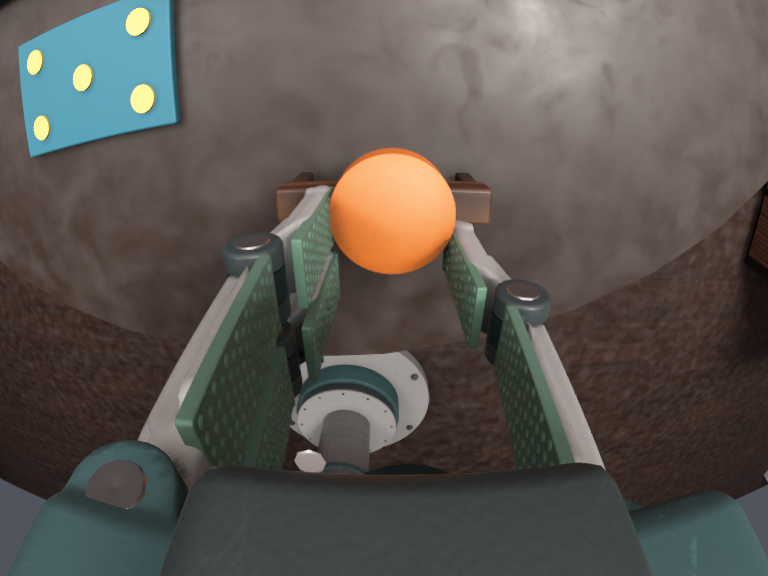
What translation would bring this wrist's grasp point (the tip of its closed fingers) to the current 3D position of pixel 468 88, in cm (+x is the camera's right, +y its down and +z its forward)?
(5.0, -11.4, 4.5)

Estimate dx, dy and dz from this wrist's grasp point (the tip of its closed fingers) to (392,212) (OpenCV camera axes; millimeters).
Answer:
(1, -22, -10)

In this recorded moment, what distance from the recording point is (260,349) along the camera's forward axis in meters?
0.10

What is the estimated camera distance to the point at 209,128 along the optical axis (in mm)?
232

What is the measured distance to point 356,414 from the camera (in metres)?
1.19

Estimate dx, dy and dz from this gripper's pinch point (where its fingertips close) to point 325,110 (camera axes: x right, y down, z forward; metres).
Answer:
(-0.040, -0.101, 0.053)

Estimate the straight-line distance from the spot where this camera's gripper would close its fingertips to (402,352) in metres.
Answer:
1.09

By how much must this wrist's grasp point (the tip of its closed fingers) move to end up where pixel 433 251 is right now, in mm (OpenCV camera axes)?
(19, -6, 1)

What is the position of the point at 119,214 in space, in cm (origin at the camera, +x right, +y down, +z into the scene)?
(-20.9, -5.8, 25.9)

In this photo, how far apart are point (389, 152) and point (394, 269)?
53mm

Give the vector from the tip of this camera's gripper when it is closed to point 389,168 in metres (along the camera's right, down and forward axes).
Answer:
(-0.001, -0.039, -0.018)

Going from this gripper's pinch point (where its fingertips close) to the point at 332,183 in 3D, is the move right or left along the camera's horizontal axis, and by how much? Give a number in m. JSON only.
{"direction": "left", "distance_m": 0.031}

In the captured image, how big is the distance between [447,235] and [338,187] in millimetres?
53

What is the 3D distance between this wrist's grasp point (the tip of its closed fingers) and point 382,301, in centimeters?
12.1

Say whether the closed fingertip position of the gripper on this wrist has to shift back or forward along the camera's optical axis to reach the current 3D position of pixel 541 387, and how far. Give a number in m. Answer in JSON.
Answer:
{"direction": "back", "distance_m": 0.088}

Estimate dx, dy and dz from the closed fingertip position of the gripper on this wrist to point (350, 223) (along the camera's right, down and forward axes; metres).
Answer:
(-0.017, -0.017, -0.007)

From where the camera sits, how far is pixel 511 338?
11.2 cm

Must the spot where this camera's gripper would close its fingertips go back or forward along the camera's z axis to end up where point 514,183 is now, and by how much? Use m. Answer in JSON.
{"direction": "forward", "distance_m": 0.074}

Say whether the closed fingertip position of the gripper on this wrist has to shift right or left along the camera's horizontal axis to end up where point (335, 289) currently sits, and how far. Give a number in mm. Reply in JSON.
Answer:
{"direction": "left", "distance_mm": 27}

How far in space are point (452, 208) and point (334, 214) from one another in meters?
0.05
